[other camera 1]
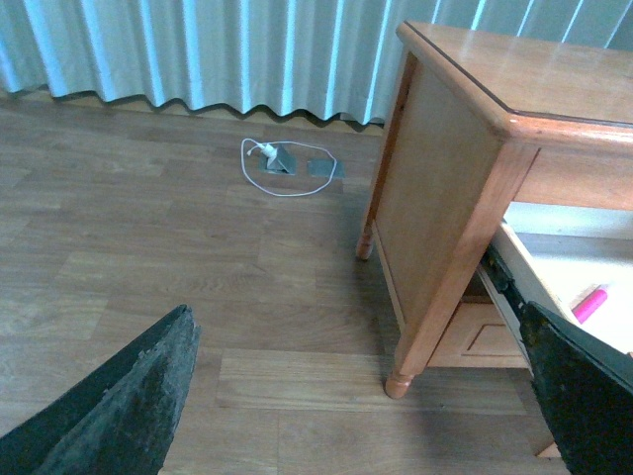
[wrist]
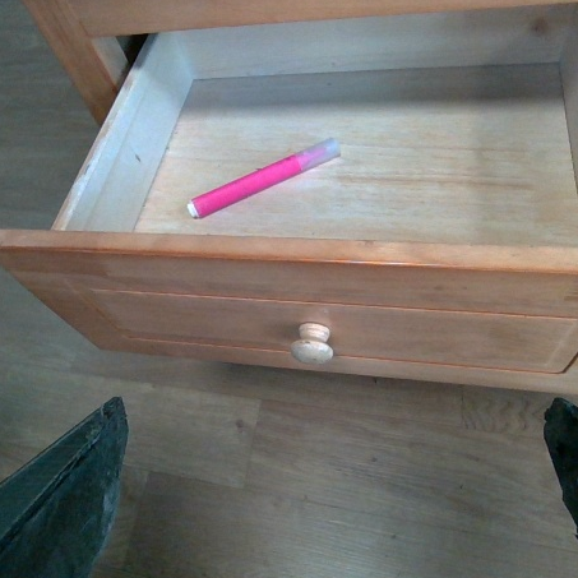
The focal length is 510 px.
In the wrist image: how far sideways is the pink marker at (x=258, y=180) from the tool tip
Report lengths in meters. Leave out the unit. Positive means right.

-0.030

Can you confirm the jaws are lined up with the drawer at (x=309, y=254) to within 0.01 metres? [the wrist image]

No

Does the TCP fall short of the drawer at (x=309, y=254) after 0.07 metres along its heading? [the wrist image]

Yes

